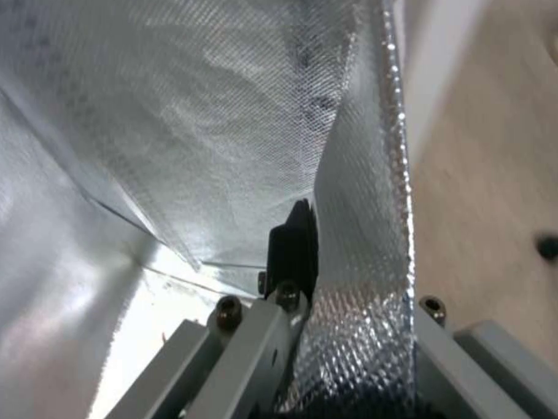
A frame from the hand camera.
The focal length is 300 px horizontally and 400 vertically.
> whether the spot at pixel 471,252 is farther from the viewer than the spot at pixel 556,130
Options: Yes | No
No
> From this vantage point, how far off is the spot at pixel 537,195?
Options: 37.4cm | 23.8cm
37.4cm
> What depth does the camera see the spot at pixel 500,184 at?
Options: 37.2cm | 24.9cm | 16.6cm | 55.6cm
37.2cm
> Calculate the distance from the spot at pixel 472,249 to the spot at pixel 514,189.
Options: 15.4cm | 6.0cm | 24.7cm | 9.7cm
9.7cm
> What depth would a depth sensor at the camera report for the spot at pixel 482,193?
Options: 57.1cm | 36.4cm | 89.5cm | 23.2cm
36.4cm
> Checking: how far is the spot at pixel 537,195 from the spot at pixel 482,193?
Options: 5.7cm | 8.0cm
8.0cm
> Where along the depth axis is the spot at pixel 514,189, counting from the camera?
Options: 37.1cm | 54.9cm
37.1cm
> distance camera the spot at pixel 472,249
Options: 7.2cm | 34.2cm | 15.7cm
34.2cm
